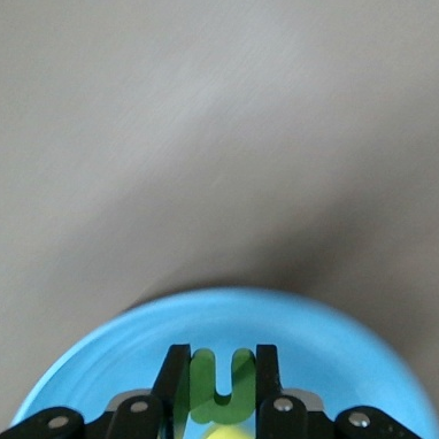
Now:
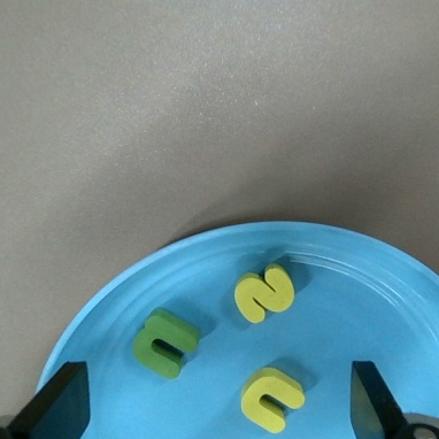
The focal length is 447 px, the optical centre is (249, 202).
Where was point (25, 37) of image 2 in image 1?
[13, 117]
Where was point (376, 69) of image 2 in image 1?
[325, 152]
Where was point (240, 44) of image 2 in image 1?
[204, 128]
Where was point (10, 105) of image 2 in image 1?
out of view
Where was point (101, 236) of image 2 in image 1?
[74, 295]
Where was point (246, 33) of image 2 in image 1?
[210, 119]
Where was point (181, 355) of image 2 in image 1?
hidden
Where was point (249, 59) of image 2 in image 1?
[212, 141]
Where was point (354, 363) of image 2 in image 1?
on the gripper
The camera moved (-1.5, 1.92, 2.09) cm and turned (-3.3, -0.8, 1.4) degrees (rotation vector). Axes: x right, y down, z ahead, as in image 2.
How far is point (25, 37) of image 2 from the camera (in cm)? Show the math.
In image 1: (13, 117)
Lens distortion: small
Without the rotation = (13, 117) rotated by (3.3, 0.8, -1.4) degrees = (16, 97)
Parallax in y = 97 − 37 = 60 px
Pixels from centre = 97 − 202 = -105 px
Depth = (focal length × move down − pixels from centre × move ahead) / parallax = (447 × 1.92 − (-105) × 2.09) / 60 = (858.24 − (-219.45)) / 60 = 1077.69 / 60 = 18.0 cm
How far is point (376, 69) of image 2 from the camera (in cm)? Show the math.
In image 1: (325, 152)
Lens distortion: small
Without the rotation = (325, 152) rotated by (3.3, 0.8, -1.4) degrees = (331, 124)
Parallax in y = 124 − 69 = 55 px
Pixels from centre = 124 − 202 = -78 px
Depth = (focal length × move down − pixels from centre × move ahead) / parallax = (447 × 1.92 − (-78) × 2.09) / 55 = (858.24 − (-163.02)) / 55 = 1021.26 / 55 = 18.6 cm
